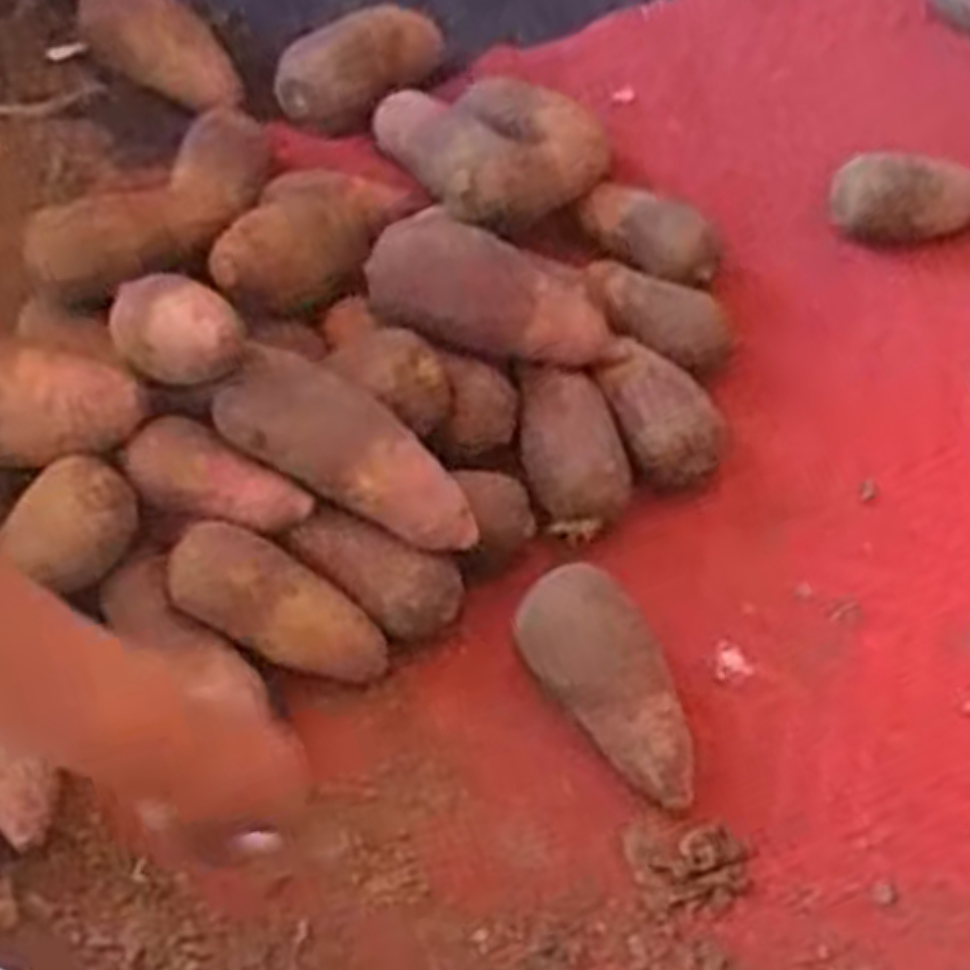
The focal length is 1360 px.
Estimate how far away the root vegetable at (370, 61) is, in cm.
118.7
